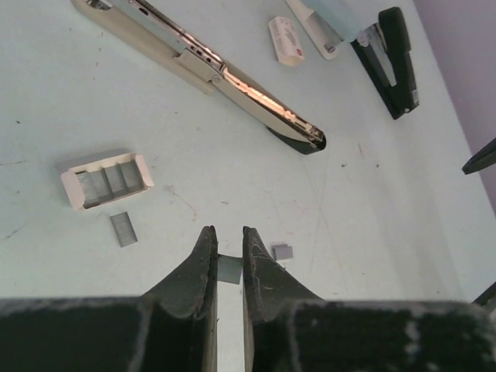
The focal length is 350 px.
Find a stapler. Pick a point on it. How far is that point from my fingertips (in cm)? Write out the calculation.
Where the fingertips would meet: at (232, 234), depth: about 14.9 cm
Stapler: at (128, 18), depth: about 31.1 cm
Forward = object depth - fingertip depth = 31.1 - 14.9 = 16.2 cm
Right of the fingertips: about -9.6 cm
Down from the fingertips: about -17.7 cm
Distance = sqrt(forward^2 + right^2 + down^2) = sqrt(16.2^2 + (-9.6)^2 + (-17.7)^2) = 25.8 cm
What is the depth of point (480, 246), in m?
0.574
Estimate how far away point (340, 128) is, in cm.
45.4
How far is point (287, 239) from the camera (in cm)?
36.3
